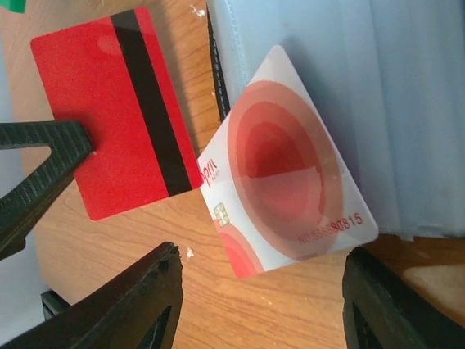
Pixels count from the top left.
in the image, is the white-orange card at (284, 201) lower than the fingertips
No.
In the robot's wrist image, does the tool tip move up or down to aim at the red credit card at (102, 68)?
Up in the wrist-cam view.
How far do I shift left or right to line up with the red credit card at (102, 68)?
For the red credit card at (102, 68): 7.2 centimetres left.
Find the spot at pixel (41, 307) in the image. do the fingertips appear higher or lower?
In the image, the fingertips appear higher than the spot at pixel (41, 307).
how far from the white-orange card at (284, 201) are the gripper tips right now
I'd put it at 1.8 centimetres.
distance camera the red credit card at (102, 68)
About 13.9 centimetres from the camera.
